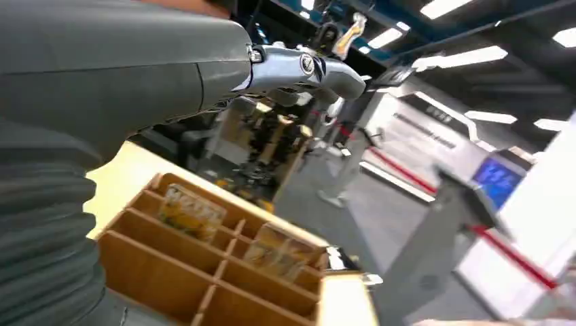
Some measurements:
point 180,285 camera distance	24.3 cm.
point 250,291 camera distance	26.6 cm.
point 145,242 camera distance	25.6 cm.
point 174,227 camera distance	26.0 cm.
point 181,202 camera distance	25.3 cm.
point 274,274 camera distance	27.5 cm.
